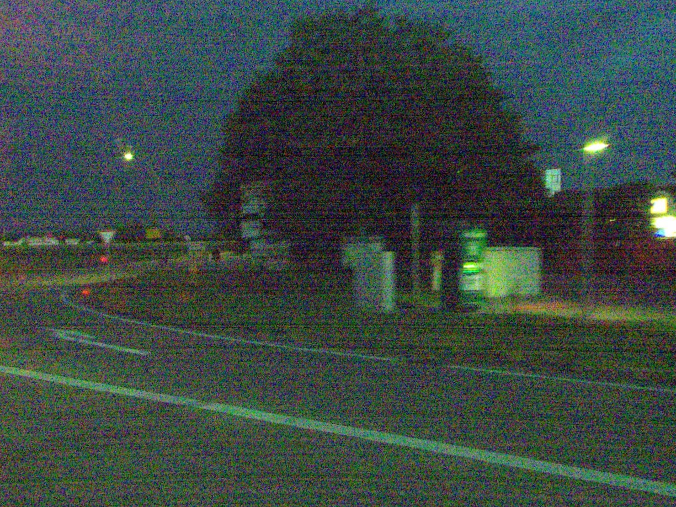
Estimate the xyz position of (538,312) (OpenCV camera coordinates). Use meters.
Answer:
(5.35, 1.55, 15.41)

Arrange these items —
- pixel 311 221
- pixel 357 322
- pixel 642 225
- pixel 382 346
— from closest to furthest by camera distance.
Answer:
pixel 382 346 → pixel 357 322 → pixel 311 221 → pixel 642 225

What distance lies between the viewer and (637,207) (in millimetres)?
32702

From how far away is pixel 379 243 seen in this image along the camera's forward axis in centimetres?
2459

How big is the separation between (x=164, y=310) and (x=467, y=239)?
27.2 ft

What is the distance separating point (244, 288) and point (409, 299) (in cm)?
808

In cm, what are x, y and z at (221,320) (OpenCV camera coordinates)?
(-275, 150, 1241)

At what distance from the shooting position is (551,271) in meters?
36.4

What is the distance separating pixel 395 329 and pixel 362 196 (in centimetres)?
1456

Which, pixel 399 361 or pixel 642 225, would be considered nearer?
pixel 399 361

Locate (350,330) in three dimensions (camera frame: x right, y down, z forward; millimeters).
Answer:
(222, 1511, 11217)

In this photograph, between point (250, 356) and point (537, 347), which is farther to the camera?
point (537, 347)

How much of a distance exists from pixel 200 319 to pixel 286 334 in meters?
3.08

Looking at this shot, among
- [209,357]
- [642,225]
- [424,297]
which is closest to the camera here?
[209,357]

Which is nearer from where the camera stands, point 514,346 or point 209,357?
point 209,357

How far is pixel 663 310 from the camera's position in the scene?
1670 cm

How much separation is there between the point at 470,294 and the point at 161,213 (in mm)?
24285

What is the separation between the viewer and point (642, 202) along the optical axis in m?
33.2

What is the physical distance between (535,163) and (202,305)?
34.3m

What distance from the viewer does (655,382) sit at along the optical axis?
7.49m

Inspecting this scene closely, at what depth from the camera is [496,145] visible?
23.2 m

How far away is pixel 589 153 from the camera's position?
12639mm

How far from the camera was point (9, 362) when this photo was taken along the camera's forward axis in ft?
25.0
